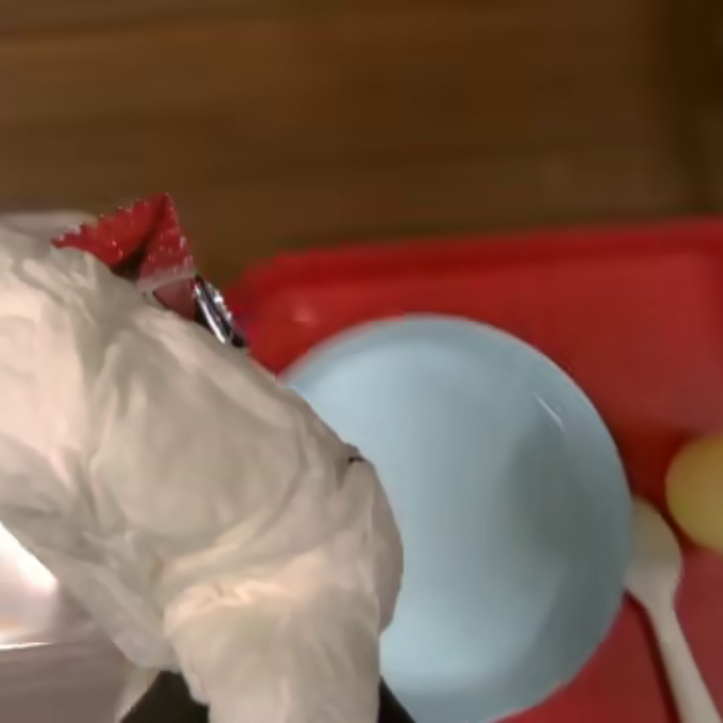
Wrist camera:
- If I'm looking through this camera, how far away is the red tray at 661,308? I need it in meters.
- About 0.320 m
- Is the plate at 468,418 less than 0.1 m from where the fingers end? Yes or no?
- No
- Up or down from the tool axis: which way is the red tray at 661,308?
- Down
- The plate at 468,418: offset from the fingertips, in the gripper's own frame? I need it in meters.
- Right by 0.092 m, then down by 0.088 m, then forward by 0.197 m
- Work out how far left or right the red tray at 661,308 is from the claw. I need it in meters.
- Right by 0.191 m
